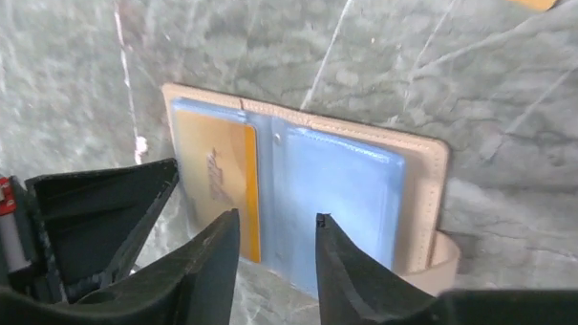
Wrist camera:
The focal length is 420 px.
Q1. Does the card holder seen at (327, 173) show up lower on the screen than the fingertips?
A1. no

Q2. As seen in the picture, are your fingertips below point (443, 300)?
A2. no

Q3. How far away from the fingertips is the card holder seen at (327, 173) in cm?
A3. 4.7 centimeters

